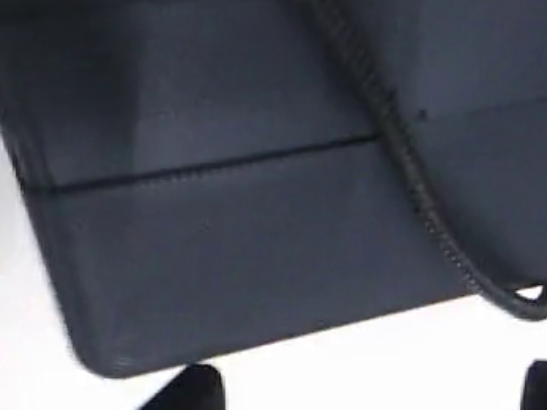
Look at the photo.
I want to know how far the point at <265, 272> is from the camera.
About 18.7 centimetres.

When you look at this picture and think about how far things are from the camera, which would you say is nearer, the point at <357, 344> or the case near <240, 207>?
The case near <240, 207>.

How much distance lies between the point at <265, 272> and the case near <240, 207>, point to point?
About 2.0 centimetres.

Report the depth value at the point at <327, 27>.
About 15.4 centimetres.

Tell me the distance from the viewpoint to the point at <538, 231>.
About 20.1 centimetres.

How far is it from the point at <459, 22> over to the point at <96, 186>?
About 8.2 centimetres.

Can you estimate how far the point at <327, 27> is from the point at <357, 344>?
About 17.3 centimetres.

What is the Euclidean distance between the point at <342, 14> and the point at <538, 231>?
About 8.6 centimetres.

